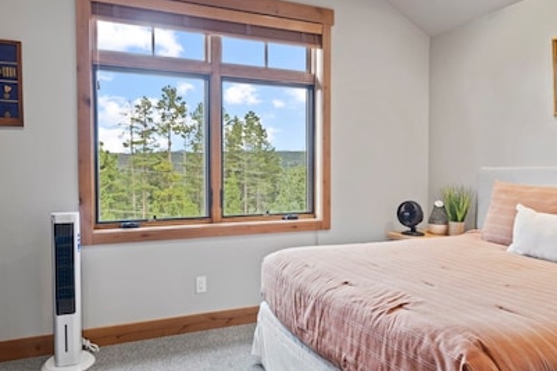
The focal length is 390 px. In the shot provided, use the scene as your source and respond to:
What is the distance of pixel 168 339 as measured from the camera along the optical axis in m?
2.83

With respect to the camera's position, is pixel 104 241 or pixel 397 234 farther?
pixel 397 234

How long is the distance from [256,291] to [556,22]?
9.67 feet

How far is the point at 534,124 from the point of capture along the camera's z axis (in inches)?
120

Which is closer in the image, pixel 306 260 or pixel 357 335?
pixel 357 335

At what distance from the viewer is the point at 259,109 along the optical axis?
3.37m

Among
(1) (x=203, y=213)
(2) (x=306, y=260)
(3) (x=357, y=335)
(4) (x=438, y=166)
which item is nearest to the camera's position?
(3) (x=357, y=335)

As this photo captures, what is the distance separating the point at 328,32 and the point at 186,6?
125 centimetres

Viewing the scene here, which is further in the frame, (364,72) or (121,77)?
(364,72)

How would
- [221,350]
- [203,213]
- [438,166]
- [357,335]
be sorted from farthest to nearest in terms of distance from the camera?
1. [438,166]
2. [203,213]
3. [221,350]
4. [357,335]

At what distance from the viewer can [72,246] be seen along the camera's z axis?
7.52ft

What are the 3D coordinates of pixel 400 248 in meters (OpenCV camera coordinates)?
(0.75, 0.38, 2.49)

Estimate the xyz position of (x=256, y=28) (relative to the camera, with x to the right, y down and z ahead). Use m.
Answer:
(-0.19, -1.28, 3.17)

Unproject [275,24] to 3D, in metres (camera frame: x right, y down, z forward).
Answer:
(-0.03, -1.32, 3.21)

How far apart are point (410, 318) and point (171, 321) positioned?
6.76 ft

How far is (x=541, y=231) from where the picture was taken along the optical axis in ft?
7.58

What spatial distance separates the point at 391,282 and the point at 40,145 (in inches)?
89.8

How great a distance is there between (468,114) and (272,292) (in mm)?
2479

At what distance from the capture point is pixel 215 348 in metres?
2.70

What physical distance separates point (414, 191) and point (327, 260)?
2106mm

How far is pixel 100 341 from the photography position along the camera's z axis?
2666 millimetres

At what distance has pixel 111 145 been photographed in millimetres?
2854

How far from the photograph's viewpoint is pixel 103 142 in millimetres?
2820
